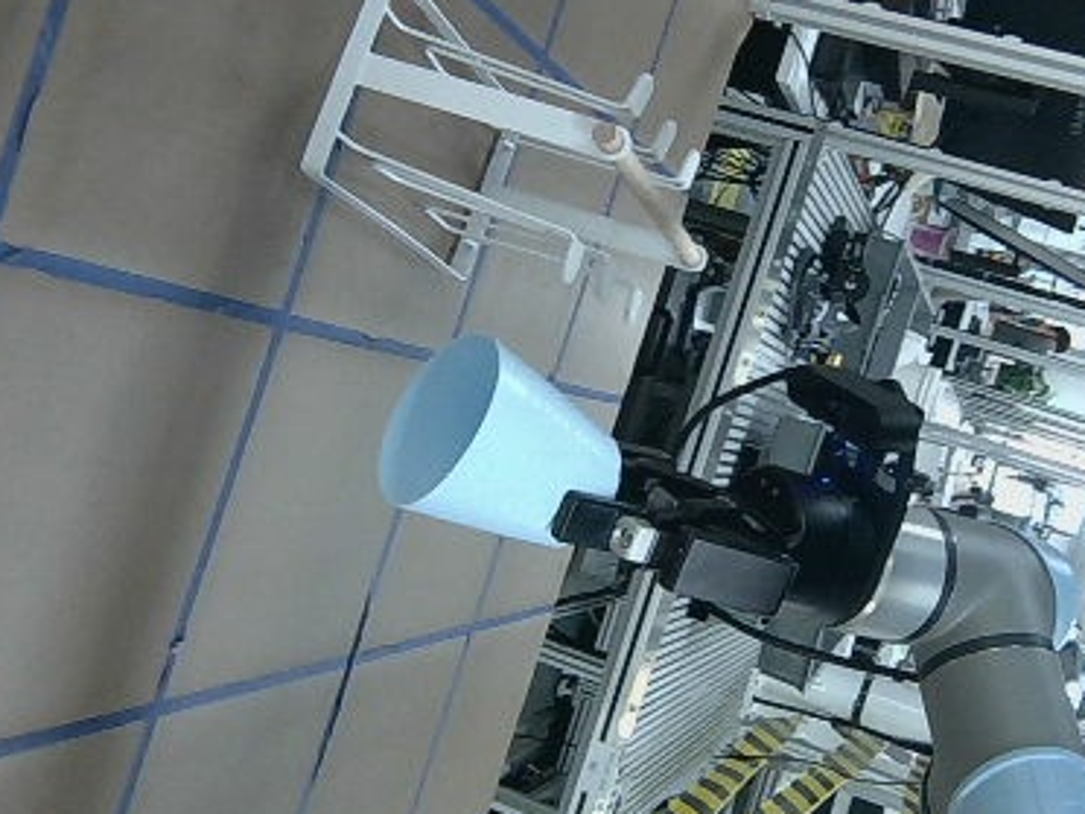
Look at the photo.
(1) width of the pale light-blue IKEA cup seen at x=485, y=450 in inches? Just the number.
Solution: 3.2
